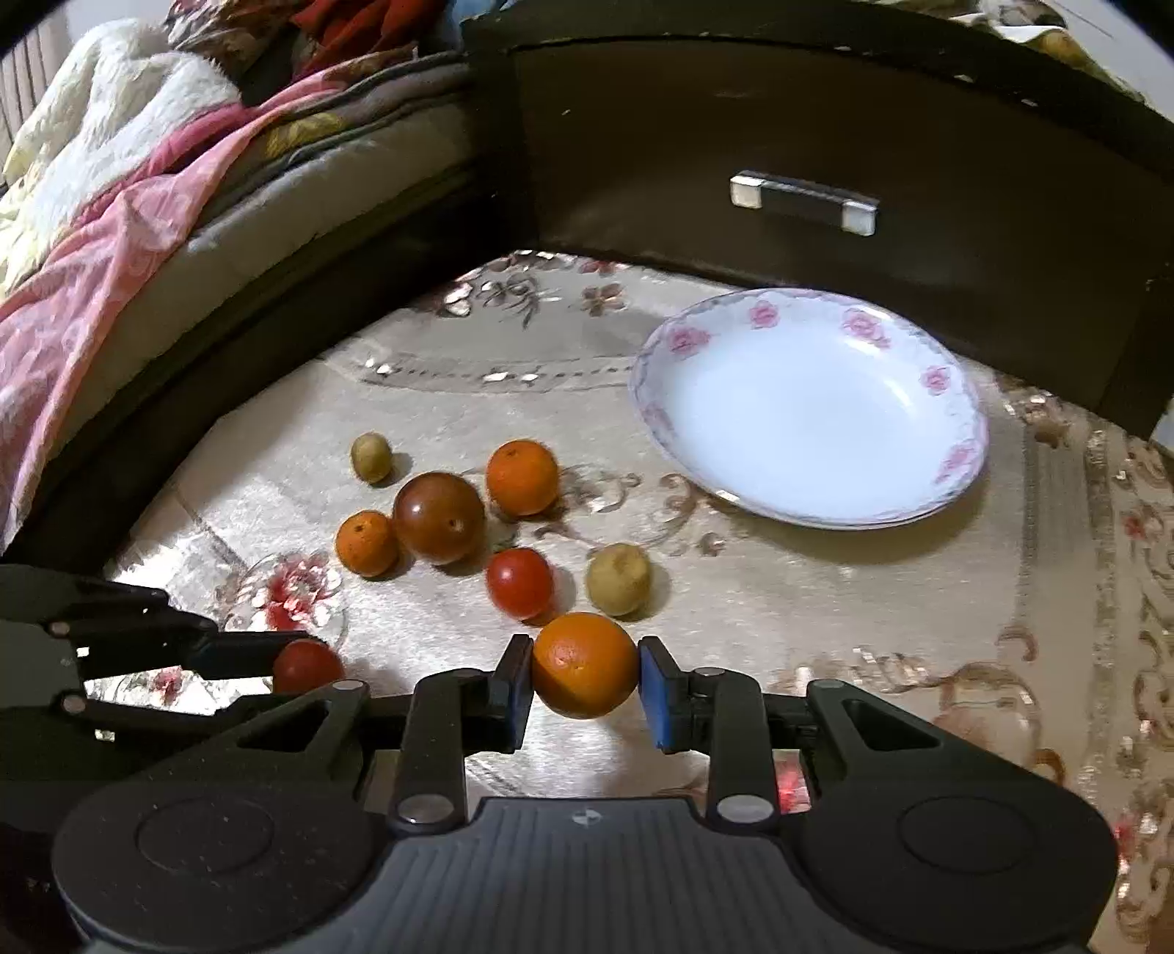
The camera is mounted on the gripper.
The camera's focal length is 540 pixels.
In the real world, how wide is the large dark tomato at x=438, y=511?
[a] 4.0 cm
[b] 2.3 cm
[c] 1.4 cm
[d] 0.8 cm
a
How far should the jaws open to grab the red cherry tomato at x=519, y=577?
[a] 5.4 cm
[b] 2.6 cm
b
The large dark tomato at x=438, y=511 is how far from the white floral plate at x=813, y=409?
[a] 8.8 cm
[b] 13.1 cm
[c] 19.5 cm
c
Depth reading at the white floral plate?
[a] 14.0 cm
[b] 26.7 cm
b
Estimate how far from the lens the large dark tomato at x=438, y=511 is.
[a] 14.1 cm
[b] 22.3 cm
b
